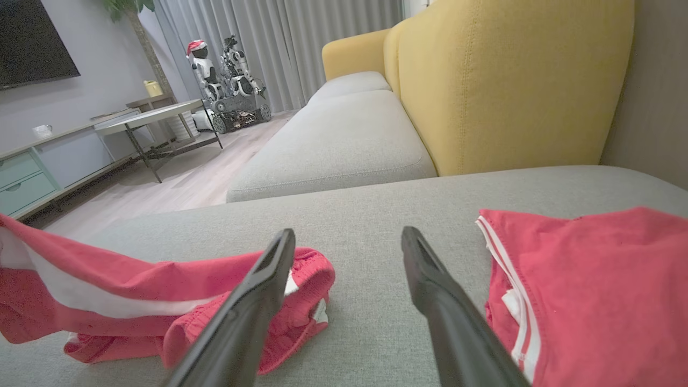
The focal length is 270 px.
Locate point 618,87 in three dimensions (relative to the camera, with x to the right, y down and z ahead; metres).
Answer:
(0.486, -0.226, 0.442)

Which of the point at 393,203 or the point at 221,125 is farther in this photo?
the point at 221,125

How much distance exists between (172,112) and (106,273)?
7.110 ft

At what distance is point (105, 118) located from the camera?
217.1cm

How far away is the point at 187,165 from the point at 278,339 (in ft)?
8.04

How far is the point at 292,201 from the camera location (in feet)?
1.55

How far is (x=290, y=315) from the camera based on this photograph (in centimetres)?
21.0

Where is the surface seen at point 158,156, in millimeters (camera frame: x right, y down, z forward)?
(-1696, -536, 2387)

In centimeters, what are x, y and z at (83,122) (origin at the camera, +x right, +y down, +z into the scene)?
(-225.7, -79.9, 219.0)

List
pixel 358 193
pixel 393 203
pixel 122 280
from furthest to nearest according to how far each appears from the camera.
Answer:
pixel 358 193 > pixel 393 203 > pixel 122 280

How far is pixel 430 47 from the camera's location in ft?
2.04

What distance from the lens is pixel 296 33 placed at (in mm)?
3228

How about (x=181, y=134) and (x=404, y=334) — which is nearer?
(x=404, y=334)

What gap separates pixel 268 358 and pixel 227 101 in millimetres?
3548

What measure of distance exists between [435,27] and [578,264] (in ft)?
1.96

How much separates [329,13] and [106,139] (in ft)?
8.87

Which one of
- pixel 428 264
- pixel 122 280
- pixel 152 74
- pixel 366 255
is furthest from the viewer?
pixel 152 74

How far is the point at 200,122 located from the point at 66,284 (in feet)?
12.40

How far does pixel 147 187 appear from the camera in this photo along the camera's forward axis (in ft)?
6.34

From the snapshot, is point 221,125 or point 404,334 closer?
point 404,334

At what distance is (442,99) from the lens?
558mm

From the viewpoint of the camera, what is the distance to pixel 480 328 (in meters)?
0.07

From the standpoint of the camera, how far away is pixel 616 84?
1.436 ft
